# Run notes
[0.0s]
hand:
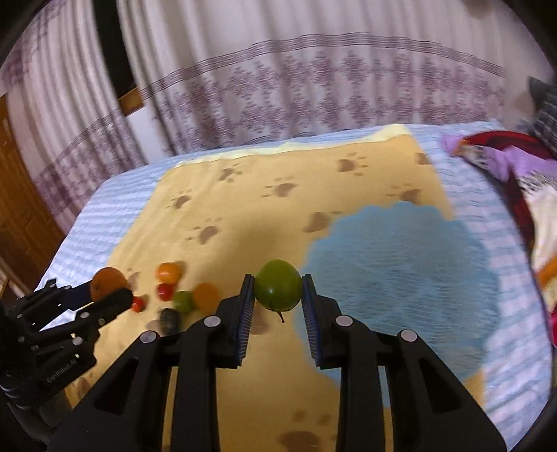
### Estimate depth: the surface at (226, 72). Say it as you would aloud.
sixty-four centimetres

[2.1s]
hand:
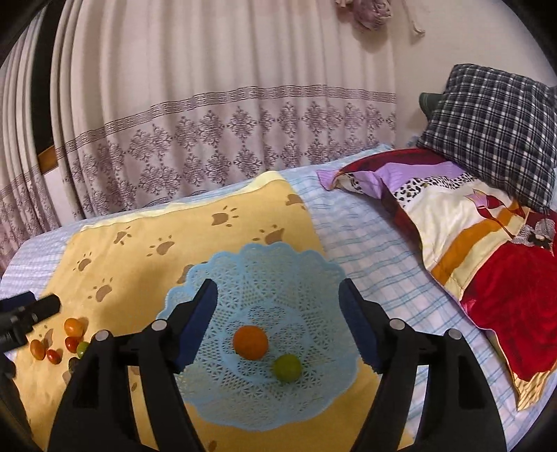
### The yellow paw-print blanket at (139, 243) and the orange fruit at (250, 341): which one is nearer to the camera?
the orange fruit

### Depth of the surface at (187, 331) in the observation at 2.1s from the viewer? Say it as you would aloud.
seven centimetres

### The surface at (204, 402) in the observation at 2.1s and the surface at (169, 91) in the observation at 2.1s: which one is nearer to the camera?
the surface at (204, 402) in the observation at 2.1s

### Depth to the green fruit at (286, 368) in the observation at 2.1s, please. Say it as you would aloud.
seventeen centimetres

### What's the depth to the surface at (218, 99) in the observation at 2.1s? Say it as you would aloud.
sixty-seven centimetres

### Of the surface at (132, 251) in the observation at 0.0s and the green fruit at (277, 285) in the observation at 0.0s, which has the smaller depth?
the green fruit at (277, 285) in the observation at 0.0s

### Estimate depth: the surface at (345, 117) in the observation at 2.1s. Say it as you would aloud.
eighty-five centimetres

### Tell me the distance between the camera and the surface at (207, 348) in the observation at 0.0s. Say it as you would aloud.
six centimetres

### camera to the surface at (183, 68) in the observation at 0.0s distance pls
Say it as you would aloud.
fifty-seven centimetres

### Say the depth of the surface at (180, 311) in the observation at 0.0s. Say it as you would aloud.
twenty-five centimetres

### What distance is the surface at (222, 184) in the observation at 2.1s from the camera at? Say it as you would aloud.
eighty-three centimetres

